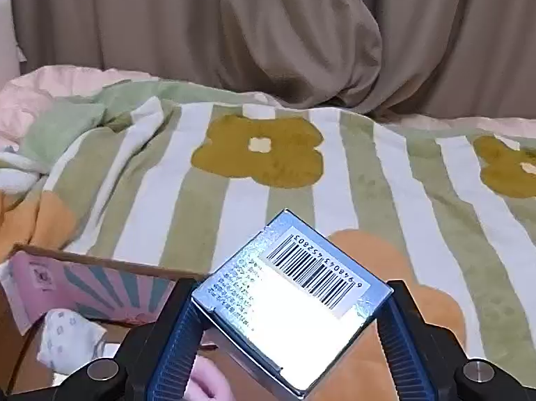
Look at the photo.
**Question:** Ignore everything else; how wide is the small blue box? A rough figure will do. Tell me briefly.
**Answer:** Something like 4cm.

**Question:** Is the flowered blanket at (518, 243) nearer the camera than the small blue box, or is it the reverse? Tell me briefly.
**Answer:** The small blue box is closest.

